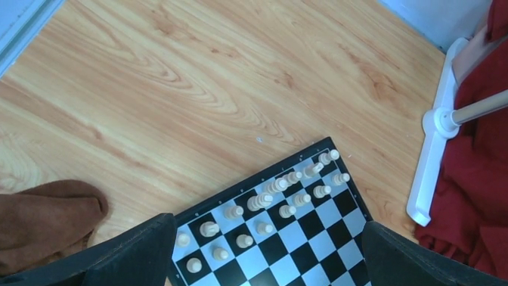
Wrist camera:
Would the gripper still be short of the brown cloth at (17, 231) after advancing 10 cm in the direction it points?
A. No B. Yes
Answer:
A
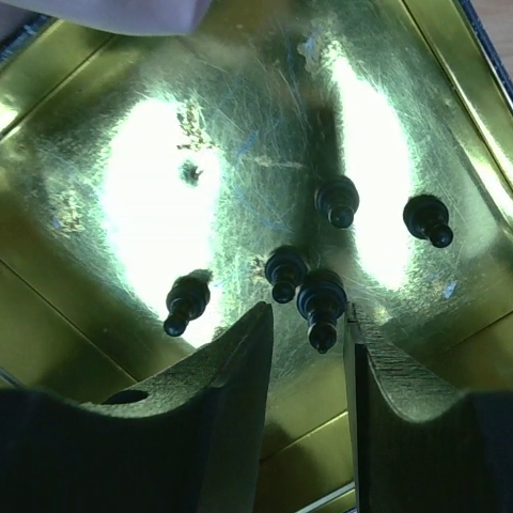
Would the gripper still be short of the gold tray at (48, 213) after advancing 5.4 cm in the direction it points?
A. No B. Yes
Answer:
A
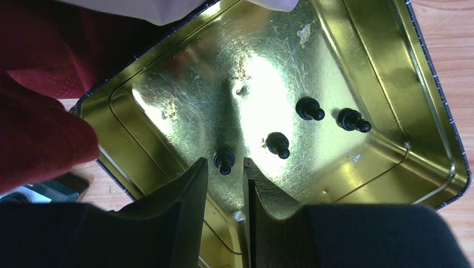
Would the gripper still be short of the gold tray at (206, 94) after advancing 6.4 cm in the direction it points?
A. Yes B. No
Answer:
B
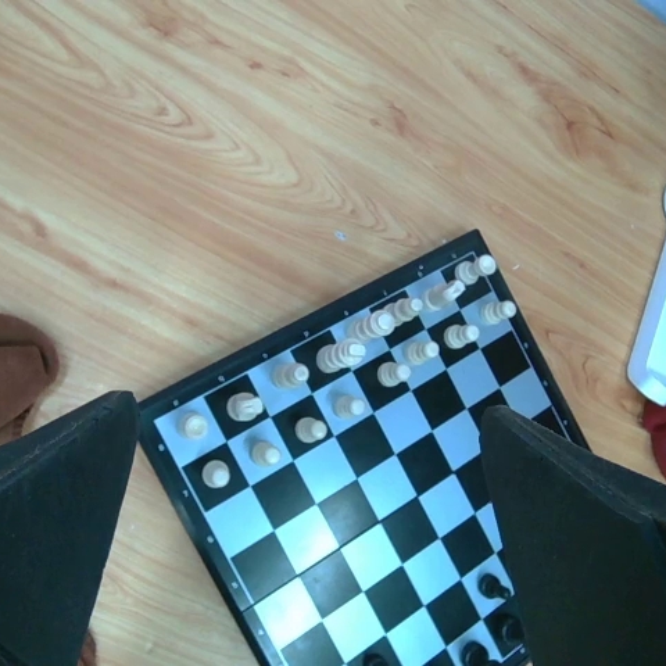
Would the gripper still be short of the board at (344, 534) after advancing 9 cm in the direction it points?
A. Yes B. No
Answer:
B
